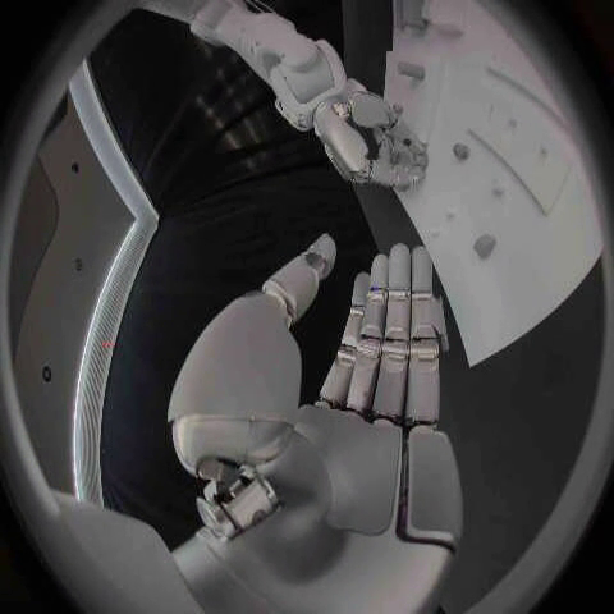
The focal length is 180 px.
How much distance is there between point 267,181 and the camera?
4.733 ft

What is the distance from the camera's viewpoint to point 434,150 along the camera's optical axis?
16.9cm

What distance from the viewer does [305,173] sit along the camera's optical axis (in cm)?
144.1

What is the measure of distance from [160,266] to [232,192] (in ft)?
2.782

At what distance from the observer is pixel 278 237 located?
106.0cm

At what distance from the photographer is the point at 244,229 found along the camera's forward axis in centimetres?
114.0

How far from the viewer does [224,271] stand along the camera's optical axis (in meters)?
0.973

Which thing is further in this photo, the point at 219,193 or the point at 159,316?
the point at 219,193

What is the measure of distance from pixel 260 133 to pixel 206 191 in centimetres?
71.1

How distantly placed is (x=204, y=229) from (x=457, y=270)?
61.18 inches

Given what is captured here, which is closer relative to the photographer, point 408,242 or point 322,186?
point 408,242

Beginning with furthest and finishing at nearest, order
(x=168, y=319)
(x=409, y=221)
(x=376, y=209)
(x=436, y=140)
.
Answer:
(x=168, y=319) → (x=376, y=209) → (x=409, y=221) → (x=436, y=140)

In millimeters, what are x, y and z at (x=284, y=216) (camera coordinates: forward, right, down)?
(1153, -177, -515)

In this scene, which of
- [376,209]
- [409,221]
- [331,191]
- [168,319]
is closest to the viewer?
[409,221]

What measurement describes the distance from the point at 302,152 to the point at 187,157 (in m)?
1.083

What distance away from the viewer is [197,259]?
106.3 cm

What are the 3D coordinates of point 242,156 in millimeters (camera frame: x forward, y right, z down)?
(1312, -626, -1127)

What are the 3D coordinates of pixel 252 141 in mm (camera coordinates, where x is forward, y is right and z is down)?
(1233, -511, -1194)

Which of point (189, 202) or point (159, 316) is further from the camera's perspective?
point (189, 202)

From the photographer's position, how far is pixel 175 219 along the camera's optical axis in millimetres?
1372

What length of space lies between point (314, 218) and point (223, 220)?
0.736 meters

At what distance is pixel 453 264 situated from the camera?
18.5 centimetres

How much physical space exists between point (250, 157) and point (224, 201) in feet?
1.339
